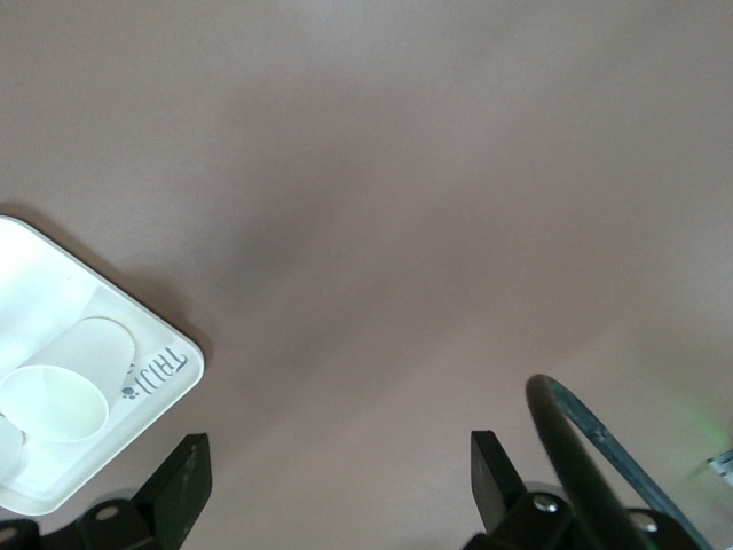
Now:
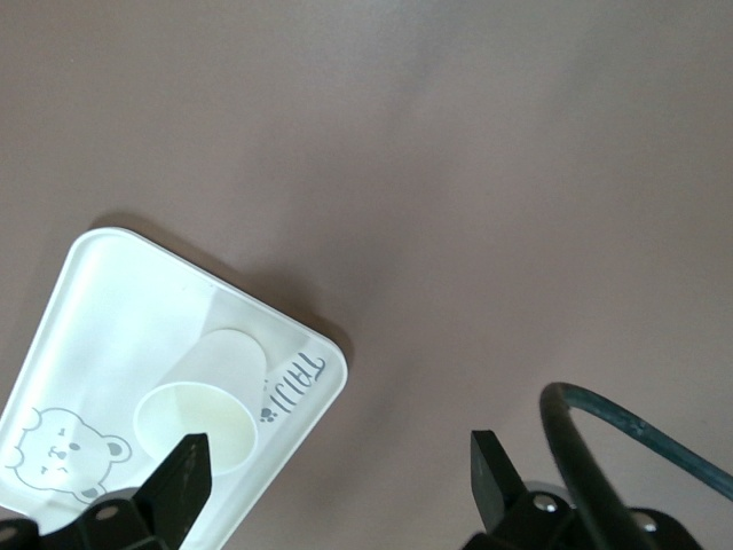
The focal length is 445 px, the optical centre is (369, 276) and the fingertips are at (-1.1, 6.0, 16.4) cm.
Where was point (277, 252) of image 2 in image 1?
[158, 265]
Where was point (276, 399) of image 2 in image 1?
[140, 381]
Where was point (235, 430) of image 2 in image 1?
[92, 406]
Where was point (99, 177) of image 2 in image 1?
[2, 171]
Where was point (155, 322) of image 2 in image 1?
[36, 302]
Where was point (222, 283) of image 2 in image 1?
[104, 281]
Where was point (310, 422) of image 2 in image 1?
[166, 405]
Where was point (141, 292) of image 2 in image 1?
[26, 275]
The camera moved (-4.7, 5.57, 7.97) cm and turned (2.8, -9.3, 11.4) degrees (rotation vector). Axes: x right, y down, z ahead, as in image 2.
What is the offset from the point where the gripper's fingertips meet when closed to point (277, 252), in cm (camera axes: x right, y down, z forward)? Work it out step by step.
Same point in image 1: (158, 265)
Lens distortion: small
Corrected for the turn = (158, 265) rotated by (-2.8, 9.3, -11.4) degrees = (244, 319)
Shift in y = 319 - 252 = 67 px
Pixels from centre = 319 - 276 = 43 px
Depth = (focal length · move down - pixels from centre · move ahead) / shift = (445 · 5.57 - 43 · 7.97) / 67 = (2478.65 - 342.71) / 67 = 2135.94 / 67 = 31.9 cm
Right of the camera = (x - centre x) · depth / focal length = (277 - 369) · 31.9 / 445 = -6.6 cm
Down from the camera = (y - centre y) · depth / focal length = (252 - 276) · 31.9 / 445 = -1.7 cm
From the fingertips = (right, down, depth) - fingertips = (-6.6, -1.7, 31.9) - (-1.1, 6.0, 16.4) = (-5.5, -7.7, 15.5) cm
Is that point where the fingertips would close? no
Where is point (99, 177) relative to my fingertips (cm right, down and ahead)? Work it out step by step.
Same point in image 1: (2, 171)
Lens distortion: small
Corrected for the turn = (2, 171) rotated by (-2.8, 9.3, -11.4) degrees = (102, 263)
Shift in y = 263 - 177 = 86 px
Pixels from centre = 263 - 276 = -13 px
Depth = (focal length · move down - pixels from centre · move ahead) / shift = (445 · 5.57 - (-13) · 7.97) / 86 = (2478.65 - (-103.61)) / 86 = 2582.26 / 86 = 30.0 cm
Right of the camera ≈ -18.4 cm
Down from the camera ≈ -6.8 cm
From the fingertips = (right, down, depth) - fingertips = (-18.4, -6.8, 30.0) - (-1.1, 6.0, 16.4) = (-17.3, -12.8, 13.6) cm
Is that point where the fingertips would close? no
